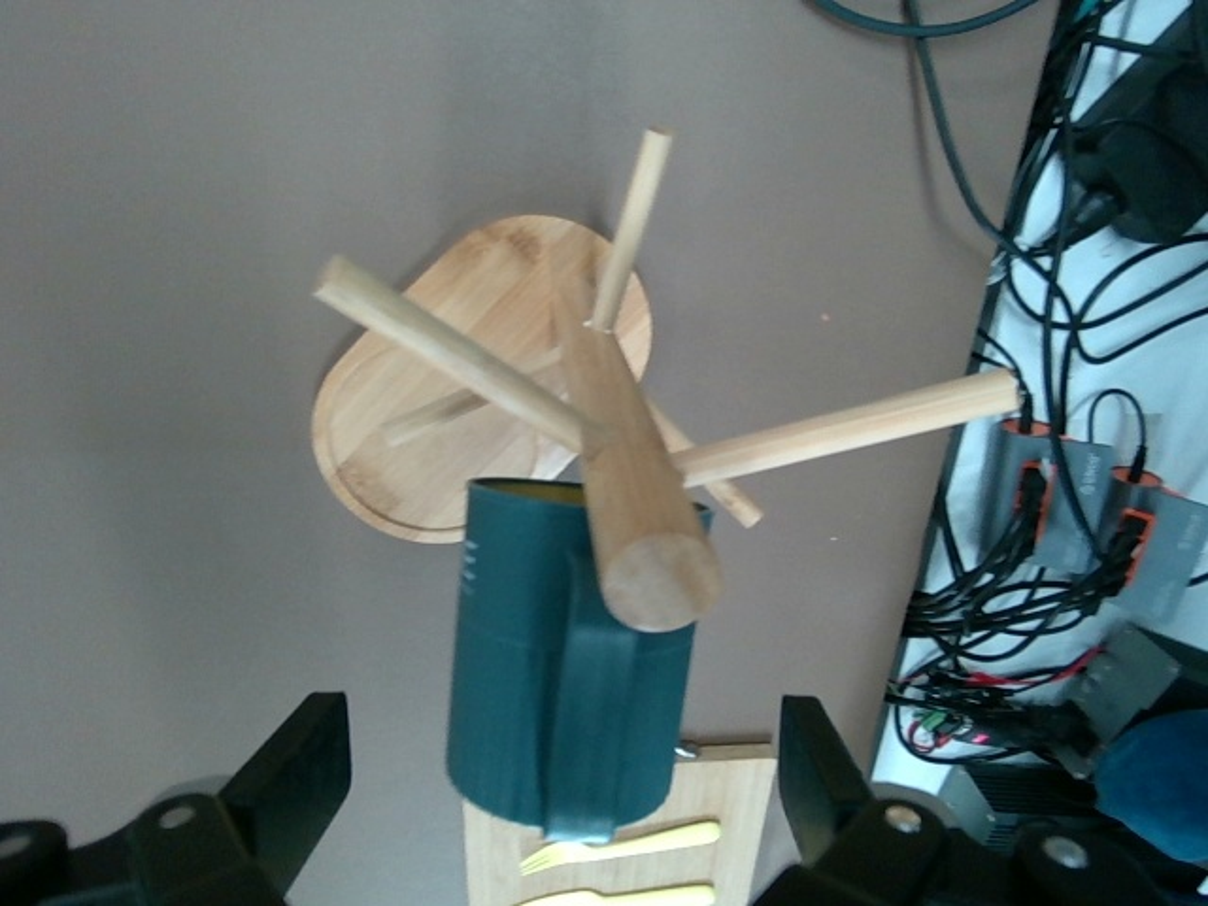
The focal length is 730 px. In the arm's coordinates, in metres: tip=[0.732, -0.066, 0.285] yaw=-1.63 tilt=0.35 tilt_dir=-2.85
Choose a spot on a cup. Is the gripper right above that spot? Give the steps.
Cup: at (569, 697)
Where the gripper would land: (559, 685)
Error right in the picture ≈ 0.002 m
Error up in the picture ≈ -0.003 m
Picture right, in the arm's axes = (cos(yaw), sin(yaw)) = (cos(-1.63), sin(-1.63)) = (-0.059, -0.998)
Picture up, in the arm's axes = (-sin(yaw), cos(yaw)) = (0.998, -0.059)
Move = error right × picture right + error up × picture up = 0.002 × (-0.059, -0.998) + (-0.003) × (0.998, -0.059) = (-0.003, -0.002) m
Target = tip + move = (0.732, -0.066) + (-0.003, -0.002) = (0.729, -0.068) m
Distance to move = √((-0.003)² + (-0.002)²) = 0.004 m
Lined up (within 0.02 m)? 0.004 < 0.02, so yes
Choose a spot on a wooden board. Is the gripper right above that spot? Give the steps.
Wooden board: at (487, 284)
Where the gripper would land: (559, 685)
Error right in the picture ≈ -0.019 m
Error up in the picture ≈ 0.053 m
Picture right, in the arm's axes = (cos(yaw), sin(yaw)) = (cos(-1.63), sin(-1.63)) = (-0.059, -0.998)
Picture up, in the arm's axes = (-sin(yaw), cos(yaw)) = (0.998, -0.059)
Move = error right × picture right + error up × picture up = -0.019 × (-0.059, -0.998) + 0.053 × (0.998, -0.059) = (0.054, 0.016) m
Target = tip + move = (0.732, -0.066) + (0.054, 0.016) = (0.786, -0.050) m
Distance to move = √(0.054² + 0.016²) = 0.056 m
Lined up (within 0.02 m)? 0.056 ≥ 0.02, so no
